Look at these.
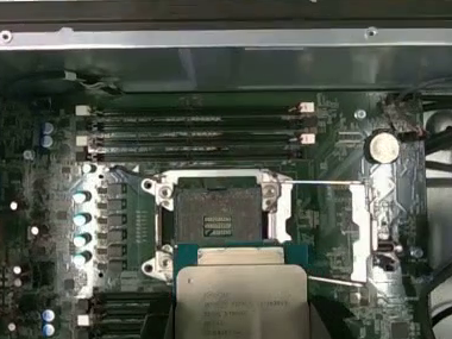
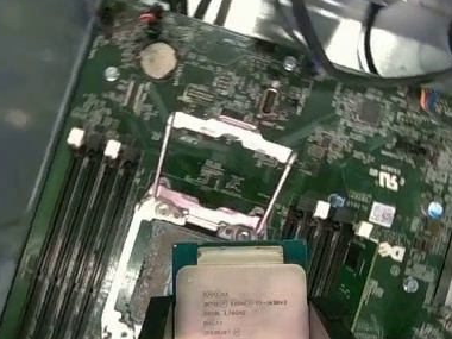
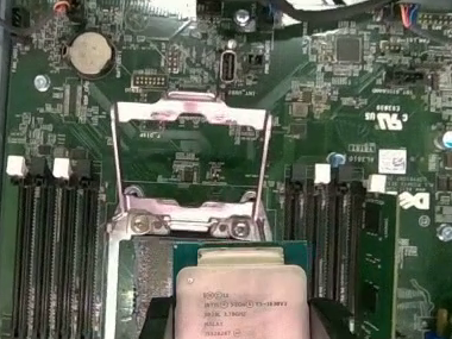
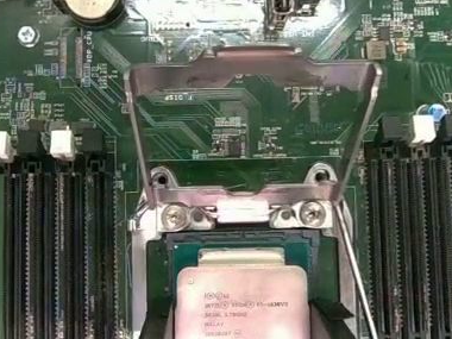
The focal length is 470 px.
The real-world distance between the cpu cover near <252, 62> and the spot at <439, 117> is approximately 66 mm.
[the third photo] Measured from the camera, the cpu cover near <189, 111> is 221 mm away.
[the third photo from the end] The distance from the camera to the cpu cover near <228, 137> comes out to 266 mm.
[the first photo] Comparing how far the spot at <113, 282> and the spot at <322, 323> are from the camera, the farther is the spot at <113, 282>.
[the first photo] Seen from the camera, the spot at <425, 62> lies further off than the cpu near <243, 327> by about 99 mm.
